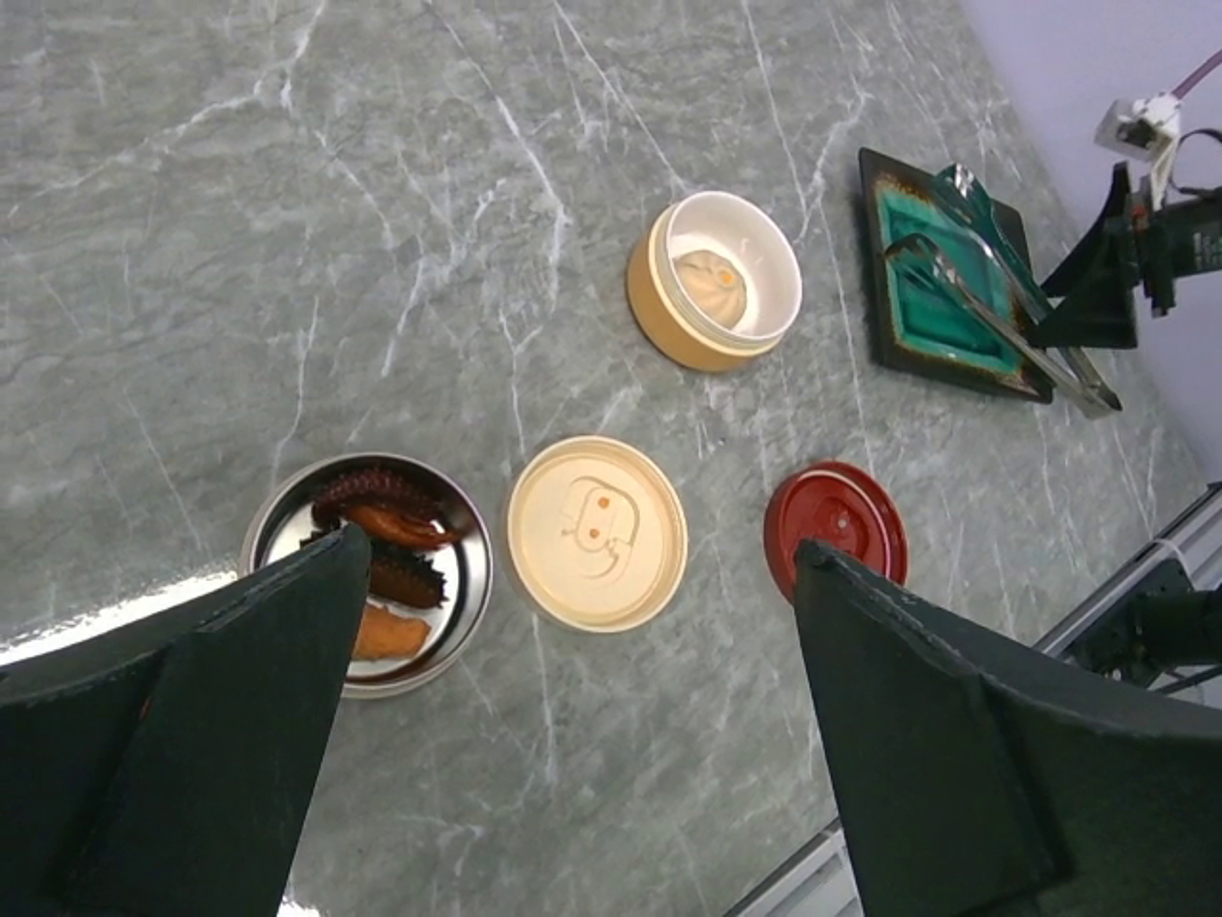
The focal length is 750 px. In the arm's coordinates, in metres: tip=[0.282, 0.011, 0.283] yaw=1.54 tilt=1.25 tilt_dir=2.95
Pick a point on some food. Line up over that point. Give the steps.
Food: at (392, 574)
Going straight down, the gripper lands at: (385, 648)
Error right in the image ≈ -0.001 m
Error up in the image ≈ 0.035 m
Image right, in the arm's axes = (cos(yaw), sin(yaw)) = (cos(1.54), sin(1.54)) = (0.031, 1.000)
Image up, in the arm's axes = (-sin(yaw), cos(yaw)) = (-1.000, 0.031)
Move = error right * image right + error up * image up = -0.001 * (0.031, 1.000) + 0.035 * (-1.000, 0.031) = (-0.035, 0.000) m
Target = tip + move = (0.282, 0.011) + (-0.035, 0.000) = (0.247, 0.011) m
Length of the move = sqrt((-0.035)^2 + 0.000^2) = 0.035 m
Lined up to begin with (within 0.02 m)? 0.035 >= 0.02, so no
